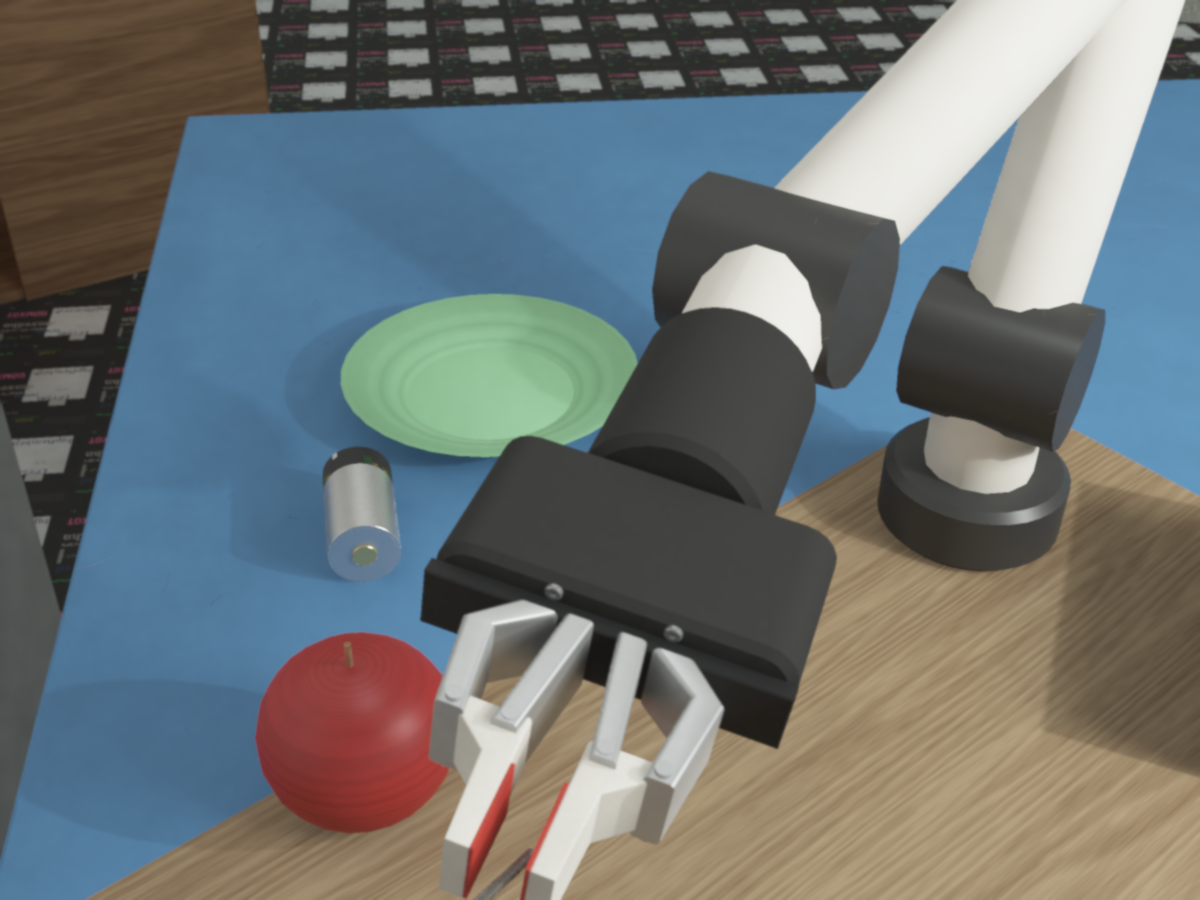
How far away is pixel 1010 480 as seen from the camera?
654 mm

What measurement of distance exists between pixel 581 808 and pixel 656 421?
0.13 metres

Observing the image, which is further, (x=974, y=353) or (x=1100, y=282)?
(x=1100, y=282)

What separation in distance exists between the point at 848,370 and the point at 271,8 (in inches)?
121.14

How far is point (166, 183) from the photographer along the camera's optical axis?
2.26 m

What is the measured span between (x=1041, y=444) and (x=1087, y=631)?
3.40 inches

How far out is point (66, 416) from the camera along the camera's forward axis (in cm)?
198.8

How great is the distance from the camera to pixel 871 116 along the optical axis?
1.779 ft

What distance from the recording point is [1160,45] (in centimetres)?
60.2

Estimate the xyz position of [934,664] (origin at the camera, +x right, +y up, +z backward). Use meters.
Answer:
(0.144, -0.092, -0.616)

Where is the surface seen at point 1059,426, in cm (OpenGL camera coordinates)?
(19.9, 1.0, -62.1)

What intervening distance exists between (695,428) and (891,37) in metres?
3.02

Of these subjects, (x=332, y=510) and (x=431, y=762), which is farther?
(x=332, y=510)

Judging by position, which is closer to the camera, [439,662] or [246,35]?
[439,662]

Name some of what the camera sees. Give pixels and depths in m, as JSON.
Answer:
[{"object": "battery", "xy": [360, 515], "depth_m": 0.640}]

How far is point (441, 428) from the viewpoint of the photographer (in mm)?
745

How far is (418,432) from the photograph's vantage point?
2.391 ft

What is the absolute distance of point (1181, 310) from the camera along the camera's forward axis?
0.86 metres
